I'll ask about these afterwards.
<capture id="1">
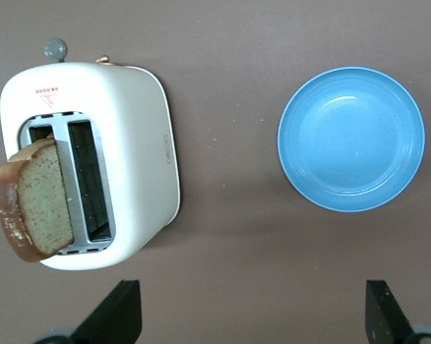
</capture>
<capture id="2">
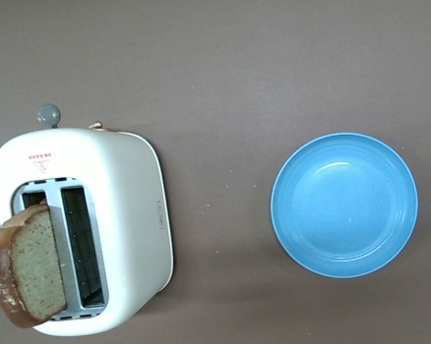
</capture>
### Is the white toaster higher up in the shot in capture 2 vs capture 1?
no

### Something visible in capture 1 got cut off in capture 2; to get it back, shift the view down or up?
down

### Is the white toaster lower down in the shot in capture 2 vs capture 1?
yes

